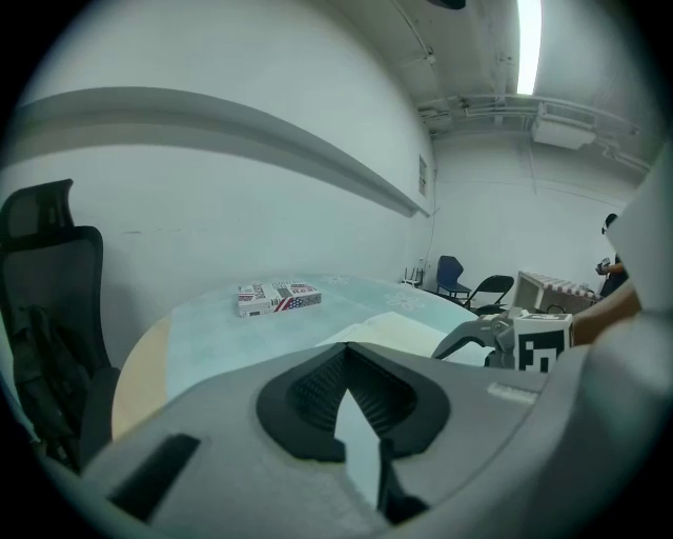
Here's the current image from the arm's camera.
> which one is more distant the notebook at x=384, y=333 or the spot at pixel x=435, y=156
The spot at pixel x=435, y=156
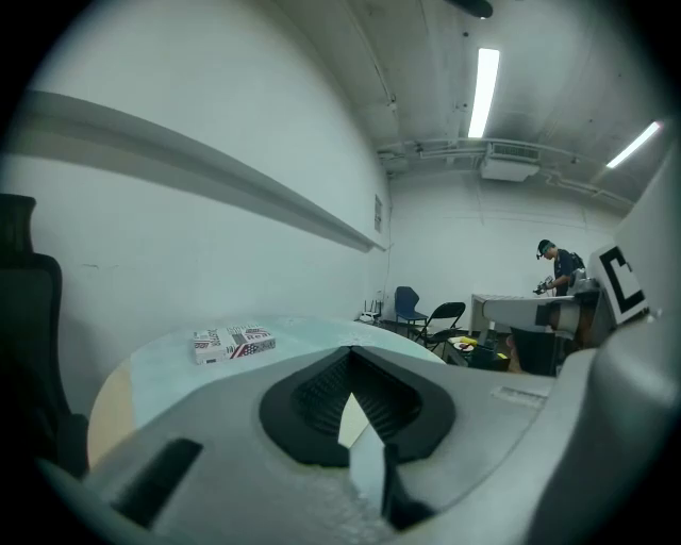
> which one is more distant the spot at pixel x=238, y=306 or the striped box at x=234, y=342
The spot at pixel x=238, y=306
